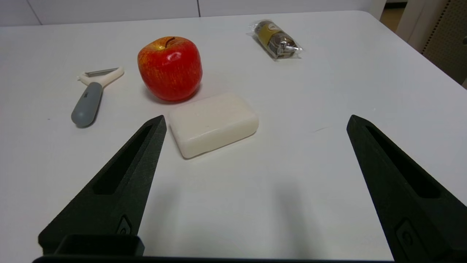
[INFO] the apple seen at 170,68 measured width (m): 0.077
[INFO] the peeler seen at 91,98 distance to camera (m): 0.327
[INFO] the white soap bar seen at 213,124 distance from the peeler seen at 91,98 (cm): 19.2
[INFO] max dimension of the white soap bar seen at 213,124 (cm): 9.3
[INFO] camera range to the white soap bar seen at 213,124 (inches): 10.2
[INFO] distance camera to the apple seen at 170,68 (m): 0.287
